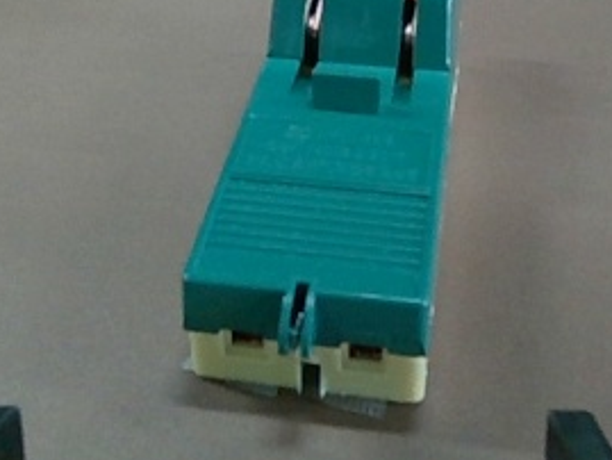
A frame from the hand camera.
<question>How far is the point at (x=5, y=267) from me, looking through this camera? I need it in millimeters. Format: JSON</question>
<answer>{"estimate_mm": 199}</answer>
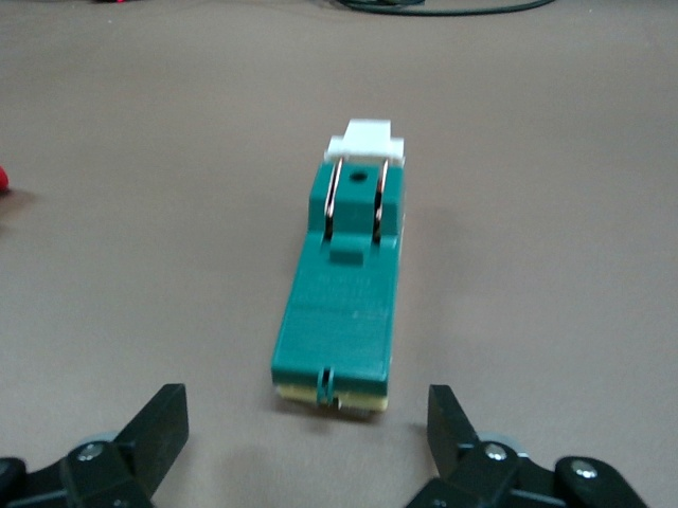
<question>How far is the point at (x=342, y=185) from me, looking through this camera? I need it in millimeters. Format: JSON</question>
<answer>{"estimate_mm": 187}</answer>
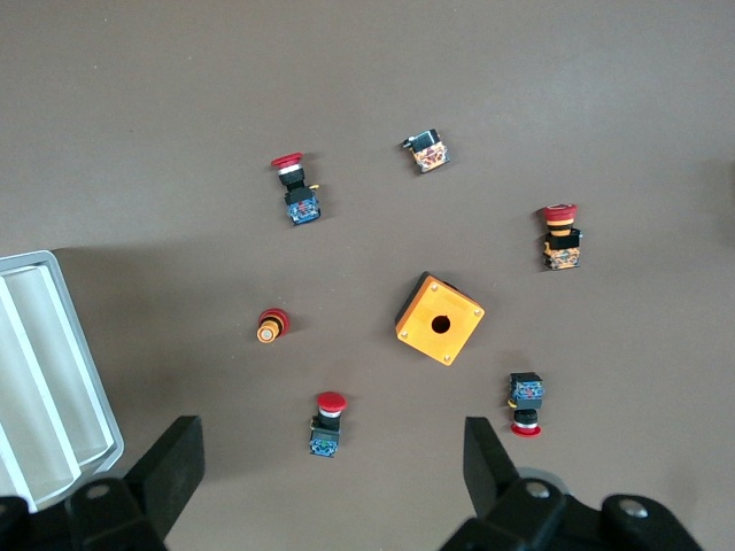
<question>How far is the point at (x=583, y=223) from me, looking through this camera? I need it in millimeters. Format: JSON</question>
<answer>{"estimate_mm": 542}</answer>
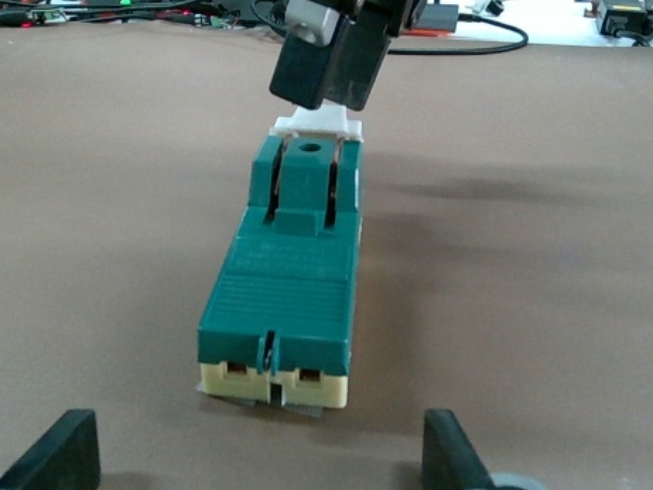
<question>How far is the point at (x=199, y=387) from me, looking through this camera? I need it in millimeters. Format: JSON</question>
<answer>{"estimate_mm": 172}</answer>
